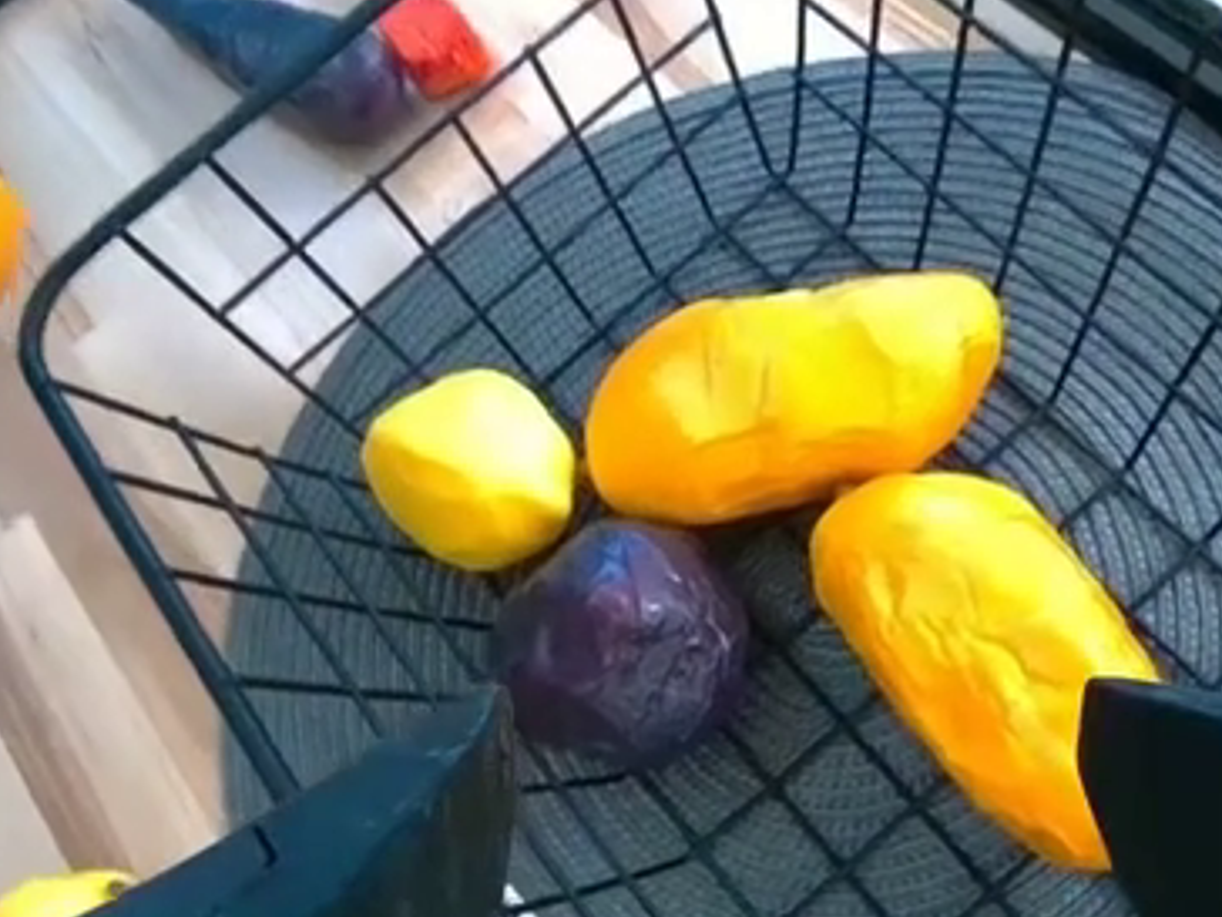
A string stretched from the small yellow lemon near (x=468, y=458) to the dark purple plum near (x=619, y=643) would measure 73 millimeters.
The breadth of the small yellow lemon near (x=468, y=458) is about 54 millimeters.
